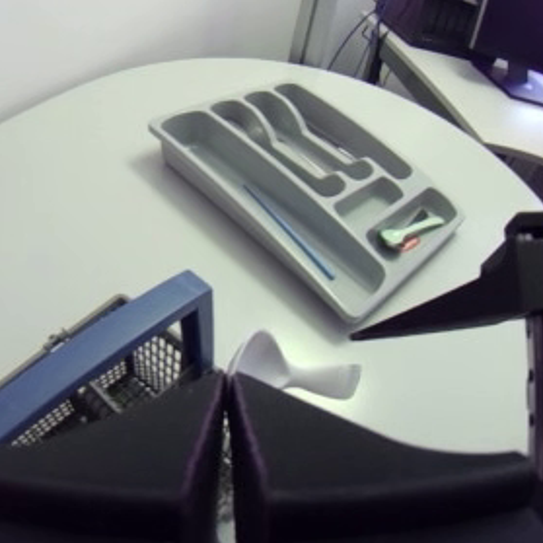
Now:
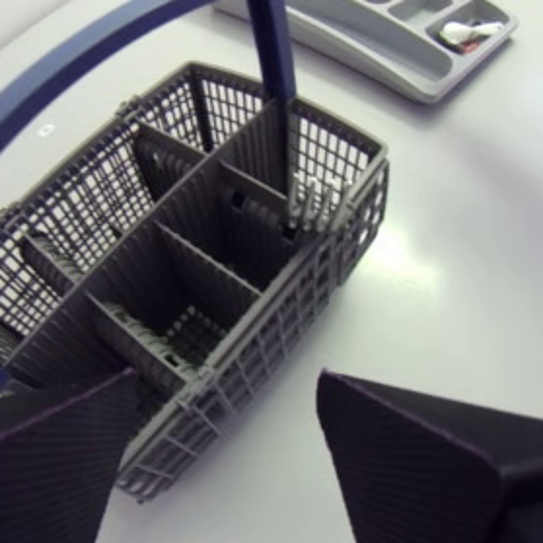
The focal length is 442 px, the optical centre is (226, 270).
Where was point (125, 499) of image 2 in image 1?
out of view
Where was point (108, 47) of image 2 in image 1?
[29, 423]
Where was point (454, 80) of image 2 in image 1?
[384, 295]
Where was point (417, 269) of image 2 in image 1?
hidden
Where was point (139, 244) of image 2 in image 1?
hidden
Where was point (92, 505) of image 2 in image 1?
on the gripper
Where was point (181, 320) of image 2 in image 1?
hidden
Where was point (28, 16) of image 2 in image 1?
out of view
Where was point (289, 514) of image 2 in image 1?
out of view
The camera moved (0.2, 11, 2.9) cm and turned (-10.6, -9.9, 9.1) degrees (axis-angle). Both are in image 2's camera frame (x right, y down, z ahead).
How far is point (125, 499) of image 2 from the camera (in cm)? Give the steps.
Same point in image 1: out of view, so can't triangulate
Depth by eye ~ 25.7 cm
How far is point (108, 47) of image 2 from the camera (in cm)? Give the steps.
Same point in image 1: (29, 423)
Lens distortion: too large to triangulate
Depth by eye ~ 13.0 cm
